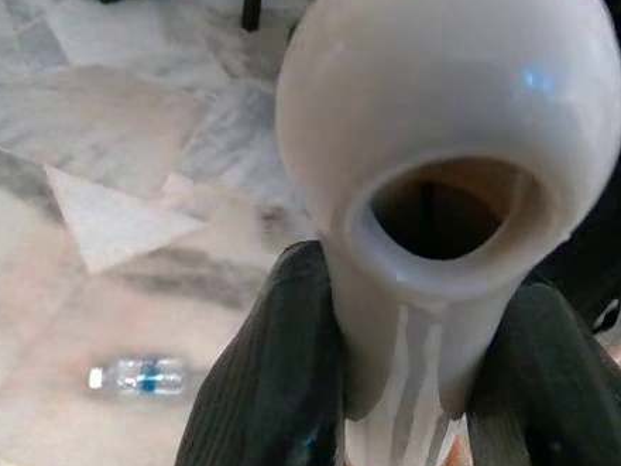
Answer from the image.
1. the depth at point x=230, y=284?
~98.1 cm.
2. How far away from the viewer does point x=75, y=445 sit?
~78.5 cm.
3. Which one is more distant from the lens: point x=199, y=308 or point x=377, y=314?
Point x=199, y=308.
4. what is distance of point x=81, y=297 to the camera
~92.0 cm.
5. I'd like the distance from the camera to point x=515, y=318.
~7.5 cm.
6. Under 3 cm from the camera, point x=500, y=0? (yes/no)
No.
